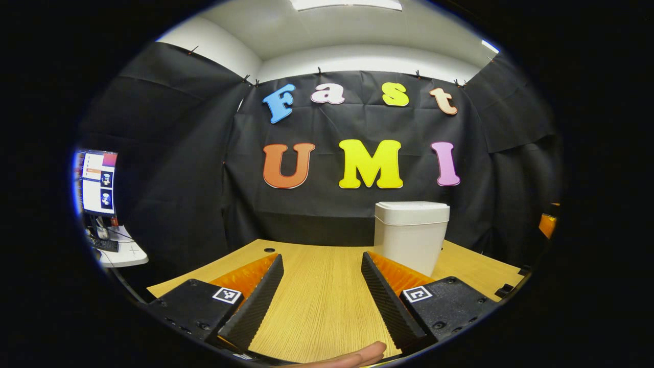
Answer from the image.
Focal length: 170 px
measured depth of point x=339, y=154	85.0 centimetres
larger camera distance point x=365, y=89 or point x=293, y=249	point x=365, y=89
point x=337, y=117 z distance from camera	86.6 centimetres
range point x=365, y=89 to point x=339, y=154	57.0 centimetres
